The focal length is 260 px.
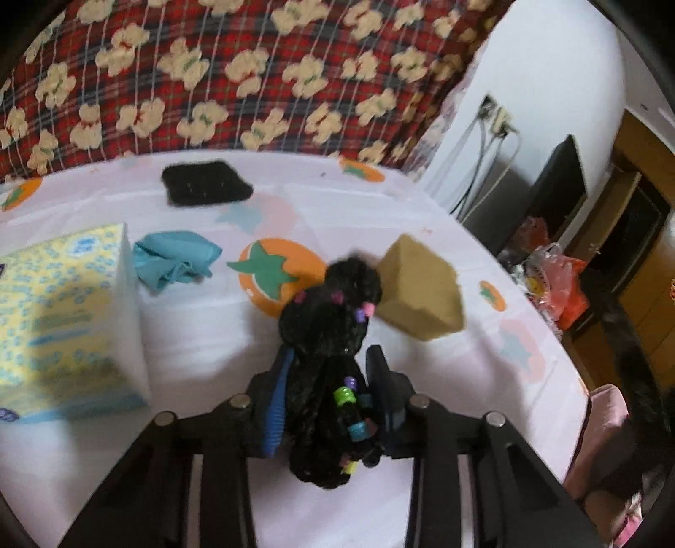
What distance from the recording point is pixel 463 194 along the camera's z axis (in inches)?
27.17

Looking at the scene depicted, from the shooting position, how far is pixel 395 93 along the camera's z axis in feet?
1.208

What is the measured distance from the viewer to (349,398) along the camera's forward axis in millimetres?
90

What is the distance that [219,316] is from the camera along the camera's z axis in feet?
0.499

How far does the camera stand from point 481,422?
0.216 ft

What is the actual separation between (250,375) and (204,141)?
365 mm

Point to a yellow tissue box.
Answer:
(63,321)

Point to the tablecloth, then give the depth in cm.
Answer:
[380,202], 36.1 cm

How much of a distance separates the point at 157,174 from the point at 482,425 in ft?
1.233

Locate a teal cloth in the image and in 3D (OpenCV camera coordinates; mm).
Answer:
(175, 261), at (-93, -16, 136)

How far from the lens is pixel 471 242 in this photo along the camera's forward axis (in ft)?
1.247

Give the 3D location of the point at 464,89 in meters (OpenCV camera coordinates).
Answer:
(0.269, -0.398, 0.346)

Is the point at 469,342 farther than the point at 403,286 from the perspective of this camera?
Yes

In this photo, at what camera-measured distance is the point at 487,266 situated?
1.116 feet

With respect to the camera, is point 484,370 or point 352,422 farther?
point 484,370

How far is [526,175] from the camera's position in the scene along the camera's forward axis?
29.26 inches

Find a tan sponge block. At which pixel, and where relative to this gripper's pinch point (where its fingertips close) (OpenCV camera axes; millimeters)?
(420,291), offset (63, -33, 40)

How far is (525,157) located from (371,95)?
73.3 centimetres

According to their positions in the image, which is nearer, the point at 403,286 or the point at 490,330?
the point at 403,286

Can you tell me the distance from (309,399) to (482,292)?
0.900 ft

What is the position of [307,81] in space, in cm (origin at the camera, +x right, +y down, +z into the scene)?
(-3.5, -32.0, 30.3)
